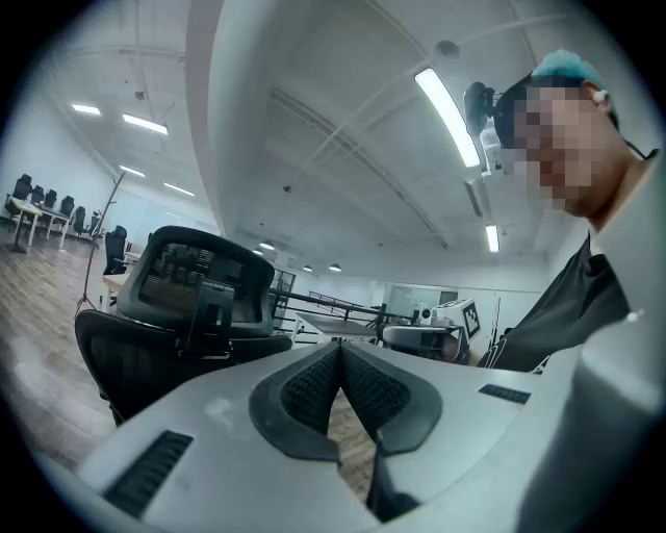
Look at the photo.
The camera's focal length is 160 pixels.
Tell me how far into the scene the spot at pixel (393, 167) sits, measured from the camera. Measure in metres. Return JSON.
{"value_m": 2.36}
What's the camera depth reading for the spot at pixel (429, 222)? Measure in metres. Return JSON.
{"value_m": 3.48}
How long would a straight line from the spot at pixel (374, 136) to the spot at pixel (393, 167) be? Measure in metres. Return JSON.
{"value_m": 0.65}
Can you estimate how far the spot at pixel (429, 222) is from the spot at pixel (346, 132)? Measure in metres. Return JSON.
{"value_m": 2.81}
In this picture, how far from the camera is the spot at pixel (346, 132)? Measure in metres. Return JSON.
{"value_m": 1.95}
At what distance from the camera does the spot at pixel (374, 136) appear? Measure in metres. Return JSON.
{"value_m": 1.93}
